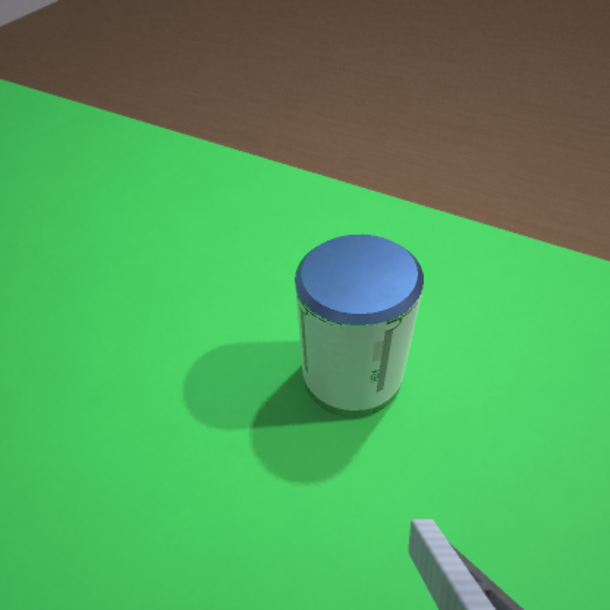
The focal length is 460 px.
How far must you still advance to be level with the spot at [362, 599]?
119 mm
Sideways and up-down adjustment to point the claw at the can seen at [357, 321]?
Right 70 mm and up 34 mm
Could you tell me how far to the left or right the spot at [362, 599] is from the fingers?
Right 76 mm
